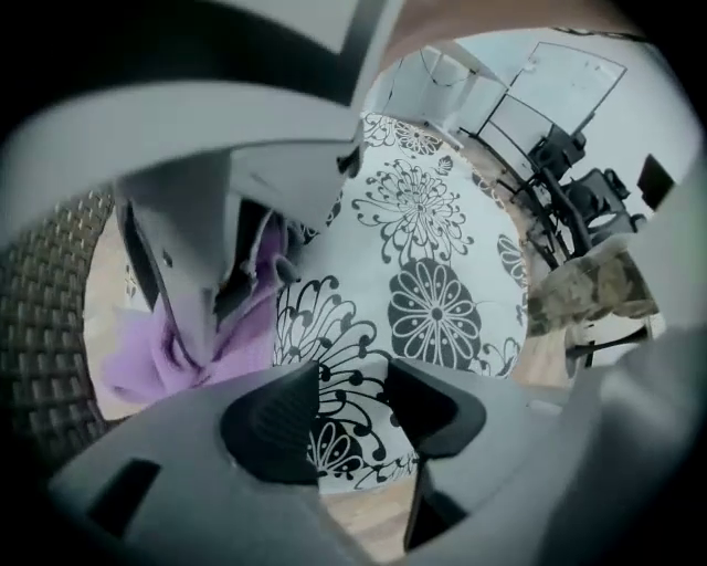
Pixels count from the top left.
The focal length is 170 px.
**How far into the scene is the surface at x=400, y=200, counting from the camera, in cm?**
15.1 cm

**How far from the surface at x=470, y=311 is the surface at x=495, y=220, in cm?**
10.6 cm

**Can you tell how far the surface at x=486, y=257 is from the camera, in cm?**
13.2 cm

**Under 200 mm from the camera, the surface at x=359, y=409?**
yes

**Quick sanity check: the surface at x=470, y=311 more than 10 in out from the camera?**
no

